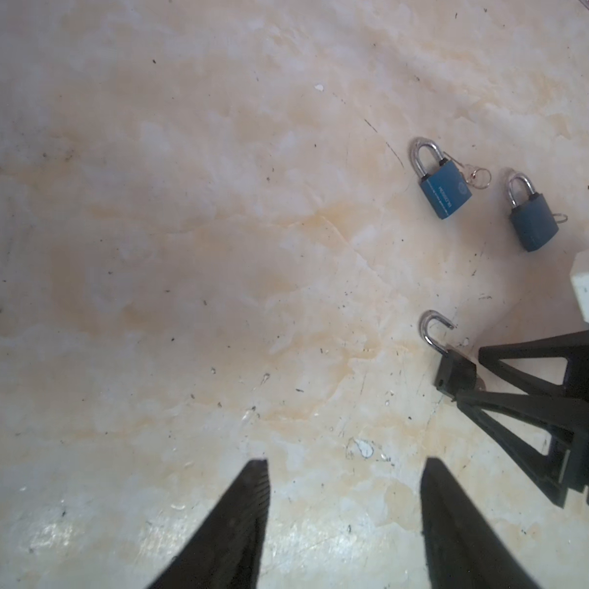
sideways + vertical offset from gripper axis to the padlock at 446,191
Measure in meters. 0.088 meters right; 0.034 meters up
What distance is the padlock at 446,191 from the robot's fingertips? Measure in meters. about 0.236 meters
